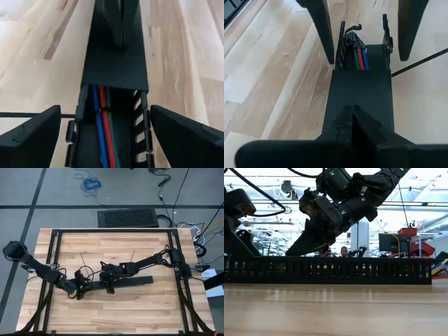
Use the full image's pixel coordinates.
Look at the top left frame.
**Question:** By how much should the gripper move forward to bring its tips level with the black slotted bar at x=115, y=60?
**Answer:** 3.4 centimeters or so.

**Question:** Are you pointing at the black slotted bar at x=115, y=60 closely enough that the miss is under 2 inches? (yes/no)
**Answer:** yes

